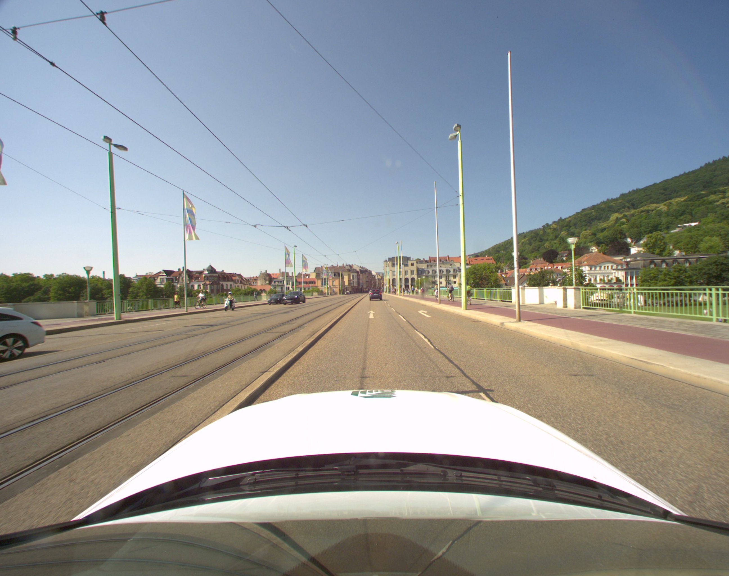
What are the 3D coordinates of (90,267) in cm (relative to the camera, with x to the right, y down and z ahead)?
(-1961, -129, 1921)

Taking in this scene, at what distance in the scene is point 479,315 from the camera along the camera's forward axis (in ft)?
41.7

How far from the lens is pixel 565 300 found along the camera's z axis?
14027 mm

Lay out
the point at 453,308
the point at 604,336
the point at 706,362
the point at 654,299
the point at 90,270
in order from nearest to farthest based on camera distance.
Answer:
1. the point at 706,362
2. the point at 604,336
3. the point at 654,299
4. the point at 453,308
5. the point at 90,270

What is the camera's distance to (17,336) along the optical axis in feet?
23.0

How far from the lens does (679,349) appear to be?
5.31 meters

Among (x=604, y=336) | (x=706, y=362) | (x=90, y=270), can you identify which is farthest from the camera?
(x=90, y=270)

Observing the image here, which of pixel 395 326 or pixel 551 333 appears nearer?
pixel 551 333

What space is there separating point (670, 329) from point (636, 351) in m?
3.47

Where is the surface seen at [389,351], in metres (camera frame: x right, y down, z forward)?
(0.48, 1.56, 6.66)

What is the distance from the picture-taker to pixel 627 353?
525 centimetres

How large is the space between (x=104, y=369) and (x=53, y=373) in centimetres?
84

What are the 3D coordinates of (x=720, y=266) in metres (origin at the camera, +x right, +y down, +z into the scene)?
(102.63, -5.80, 79.67)

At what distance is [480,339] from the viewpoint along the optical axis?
790 cm

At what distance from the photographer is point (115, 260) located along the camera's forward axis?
16.4 metres

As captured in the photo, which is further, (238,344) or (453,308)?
(453,308)

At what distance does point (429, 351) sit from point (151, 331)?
1211 centimetres

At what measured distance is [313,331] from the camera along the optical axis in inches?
370

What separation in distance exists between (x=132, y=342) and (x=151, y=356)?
2668mm

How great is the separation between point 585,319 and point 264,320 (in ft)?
44.2

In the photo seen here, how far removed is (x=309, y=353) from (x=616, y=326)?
8.83m

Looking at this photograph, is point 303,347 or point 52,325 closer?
point 303,347

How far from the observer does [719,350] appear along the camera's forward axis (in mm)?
5175
